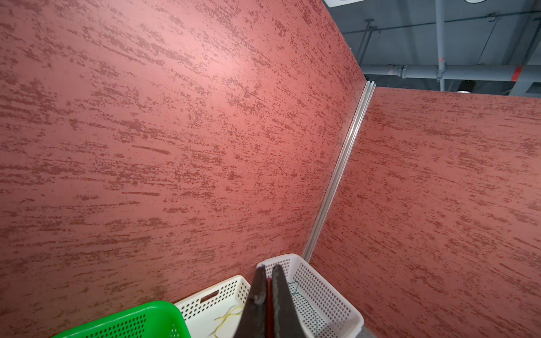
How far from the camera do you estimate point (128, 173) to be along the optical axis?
1.157ft

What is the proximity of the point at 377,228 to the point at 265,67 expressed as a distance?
0.79 meters

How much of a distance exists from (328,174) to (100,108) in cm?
86.3

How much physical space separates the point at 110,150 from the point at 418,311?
42.60 inches

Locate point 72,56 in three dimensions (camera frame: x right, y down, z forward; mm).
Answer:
(-272, -145, 263)

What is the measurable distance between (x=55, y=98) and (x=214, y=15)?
0.925 feet

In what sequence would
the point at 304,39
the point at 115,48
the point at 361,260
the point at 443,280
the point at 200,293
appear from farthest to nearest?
the point at 361,260
the point at 443,280
the point at 200,293
the point at 304,39
the point at 115,48

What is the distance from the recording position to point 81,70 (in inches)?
10.74

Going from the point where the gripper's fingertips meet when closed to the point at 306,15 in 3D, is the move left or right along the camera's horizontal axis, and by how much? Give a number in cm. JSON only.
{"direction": "right", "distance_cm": 9.9}

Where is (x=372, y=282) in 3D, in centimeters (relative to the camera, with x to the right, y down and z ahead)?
(46.1, 47.7, 83.9)

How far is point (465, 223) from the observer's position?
0.66 m

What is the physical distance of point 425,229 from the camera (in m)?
0.73

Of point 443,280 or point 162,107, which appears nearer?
point 162,107

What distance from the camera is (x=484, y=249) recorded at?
630 millimetres

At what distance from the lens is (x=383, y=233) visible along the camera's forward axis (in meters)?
0.83

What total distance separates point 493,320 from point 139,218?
1.07 metres

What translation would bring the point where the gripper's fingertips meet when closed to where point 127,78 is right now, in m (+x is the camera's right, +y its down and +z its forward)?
(-0.228, -0.187, 0.213)

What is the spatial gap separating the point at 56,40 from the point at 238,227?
0.52 meters

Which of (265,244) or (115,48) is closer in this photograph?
(115,48)

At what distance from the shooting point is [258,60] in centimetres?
45.2

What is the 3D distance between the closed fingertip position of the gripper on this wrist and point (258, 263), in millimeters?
717

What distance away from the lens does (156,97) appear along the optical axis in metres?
0.34

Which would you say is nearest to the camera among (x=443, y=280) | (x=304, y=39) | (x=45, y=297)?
(x=45, y=297)

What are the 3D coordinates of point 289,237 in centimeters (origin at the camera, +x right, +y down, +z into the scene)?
(9.6, 29.8, 86.5)

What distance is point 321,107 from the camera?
69.2cm

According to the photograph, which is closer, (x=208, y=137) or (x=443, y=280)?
(x=208, y=137)

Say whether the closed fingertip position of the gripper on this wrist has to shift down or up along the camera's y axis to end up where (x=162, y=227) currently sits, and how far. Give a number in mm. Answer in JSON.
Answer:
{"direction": "down", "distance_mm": 77}
